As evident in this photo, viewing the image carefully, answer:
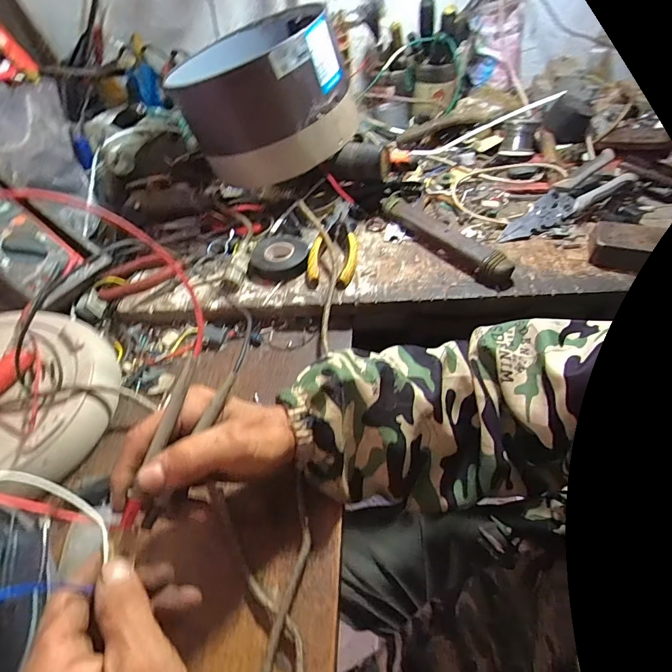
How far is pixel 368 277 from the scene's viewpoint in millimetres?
514

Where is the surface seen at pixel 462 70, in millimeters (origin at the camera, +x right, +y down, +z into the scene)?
(235, -492, 766)

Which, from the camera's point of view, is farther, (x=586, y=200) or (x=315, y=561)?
(x=586, y=200)

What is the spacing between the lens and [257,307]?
495mm

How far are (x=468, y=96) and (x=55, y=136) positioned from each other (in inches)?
26.97

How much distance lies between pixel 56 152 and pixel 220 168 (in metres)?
0.240

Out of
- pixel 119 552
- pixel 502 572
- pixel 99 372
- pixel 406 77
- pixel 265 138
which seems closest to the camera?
pixel 119 552

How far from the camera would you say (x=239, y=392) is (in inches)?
17.40

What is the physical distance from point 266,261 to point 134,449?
309 mm

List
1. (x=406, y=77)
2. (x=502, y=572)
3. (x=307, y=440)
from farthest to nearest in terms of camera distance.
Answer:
(x=406, y=77)
(x=502, y=572)
(x=307, y=440)

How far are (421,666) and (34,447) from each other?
19.12 inches

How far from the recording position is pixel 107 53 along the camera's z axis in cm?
81.5

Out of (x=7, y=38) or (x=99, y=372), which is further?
(x=7, y=38)

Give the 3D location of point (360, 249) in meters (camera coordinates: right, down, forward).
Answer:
(0.033, -0.117, 0.557)

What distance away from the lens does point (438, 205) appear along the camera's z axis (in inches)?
24.20

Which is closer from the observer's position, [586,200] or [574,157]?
[586,200]

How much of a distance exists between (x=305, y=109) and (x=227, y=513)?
18.42 inches

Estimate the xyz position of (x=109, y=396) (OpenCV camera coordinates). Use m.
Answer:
(-0.225, 0.060, 0.412)

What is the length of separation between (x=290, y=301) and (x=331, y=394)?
195 millimetres

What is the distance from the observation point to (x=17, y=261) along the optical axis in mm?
498

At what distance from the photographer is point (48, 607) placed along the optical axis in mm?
215

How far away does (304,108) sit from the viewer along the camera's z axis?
0.516 m

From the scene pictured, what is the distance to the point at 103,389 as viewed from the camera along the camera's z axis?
0.404 meters
